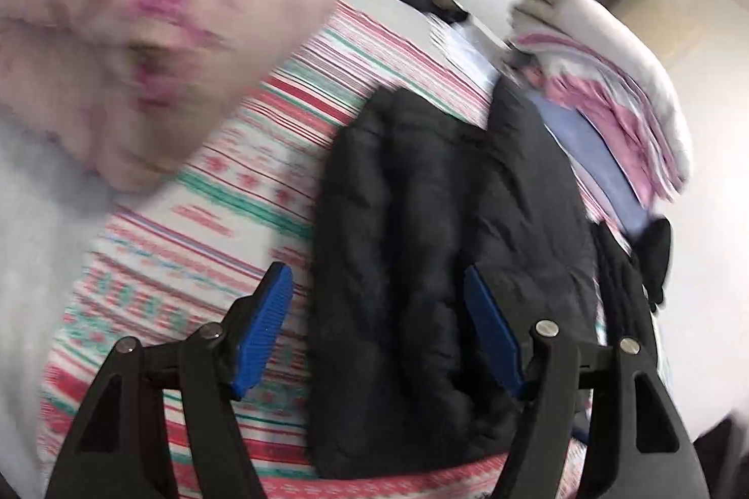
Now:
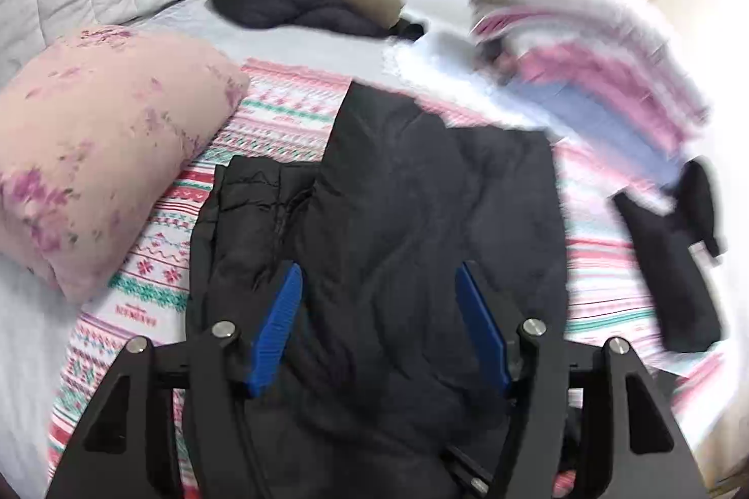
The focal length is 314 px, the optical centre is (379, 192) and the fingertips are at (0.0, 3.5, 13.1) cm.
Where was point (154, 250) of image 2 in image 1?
[229, 147]
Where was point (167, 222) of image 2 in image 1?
[246, 121]
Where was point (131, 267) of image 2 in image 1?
[199, 161]
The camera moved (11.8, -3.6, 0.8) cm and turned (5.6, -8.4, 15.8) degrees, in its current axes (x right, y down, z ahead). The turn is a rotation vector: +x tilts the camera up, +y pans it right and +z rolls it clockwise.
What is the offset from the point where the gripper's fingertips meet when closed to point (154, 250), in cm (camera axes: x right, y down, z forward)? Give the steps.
Same point in image 1: (229, 147)
Lens distortion: too large to triangulate
Depth ~ 22.2 cm
Right of the camera ~ -19.9 cm
Down from the camera ~ 5.1 cm
From the fingertips = (right, down, depth) - fingertips = (-19.9, 5.1, 22.2) - (0.0, 3.5, 13.1) = (-19.9, 1.6, 9.1) cm
Between the fingers? no
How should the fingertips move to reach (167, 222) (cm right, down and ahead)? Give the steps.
Same point in image 1: (246, 121)
Lens distortion: too large to triangulate
Depth ~ 24.5 cm
Right of the camera ~ -19.9 cm
Down from the camera ~ 2.8 cm
From the fingertips = (right, down, depth) - fingertips = (-19.9, 2.8, 24.5) - (0.0, 3.5, 13.1) = (-19.9, -0.7, 11.4) cm
Between the fingers? no
